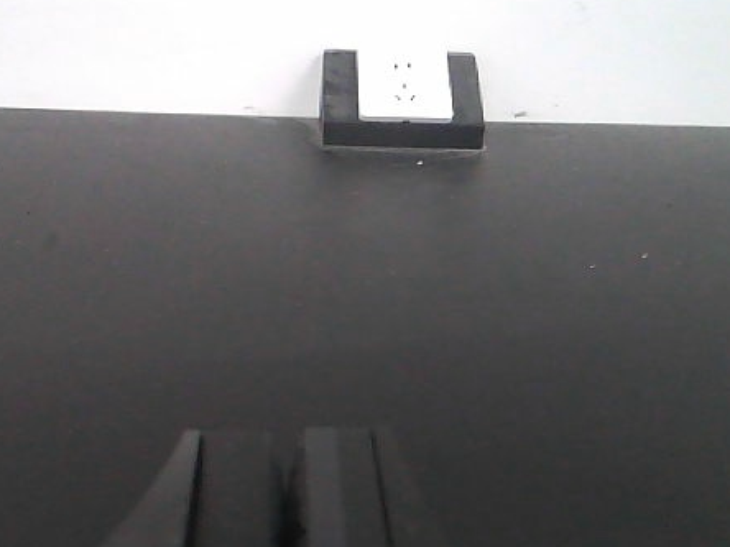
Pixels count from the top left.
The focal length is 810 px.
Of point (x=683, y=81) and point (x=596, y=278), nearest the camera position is point (x=596, y=278).
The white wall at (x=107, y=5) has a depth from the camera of 75 cm.
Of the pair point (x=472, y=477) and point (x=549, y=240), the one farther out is point (x=549, y=240).
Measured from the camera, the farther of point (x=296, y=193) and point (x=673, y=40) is point (x=673, y=40).
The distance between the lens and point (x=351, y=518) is 9 cm.
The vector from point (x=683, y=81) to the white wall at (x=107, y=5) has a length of 57 cm.
